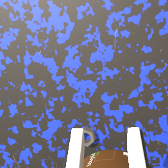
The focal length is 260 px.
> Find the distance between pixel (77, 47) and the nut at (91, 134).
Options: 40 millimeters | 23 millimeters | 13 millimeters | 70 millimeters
70 millimeters
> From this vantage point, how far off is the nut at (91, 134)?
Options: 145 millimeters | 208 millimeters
208 millimeters
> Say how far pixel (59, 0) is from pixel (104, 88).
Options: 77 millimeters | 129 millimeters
77 millimeters
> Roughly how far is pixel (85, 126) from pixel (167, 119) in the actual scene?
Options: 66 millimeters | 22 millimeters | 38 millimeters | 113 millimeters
66 millimeters
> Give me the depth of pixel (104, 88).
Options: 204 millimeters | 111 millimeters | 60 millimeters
204 millimeters
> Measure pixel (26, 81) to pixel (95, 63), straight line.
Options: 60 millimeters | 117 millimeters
60 millimeters
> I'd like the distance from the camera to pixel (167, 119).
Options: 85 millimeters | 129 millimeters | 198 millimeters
198 millimeters
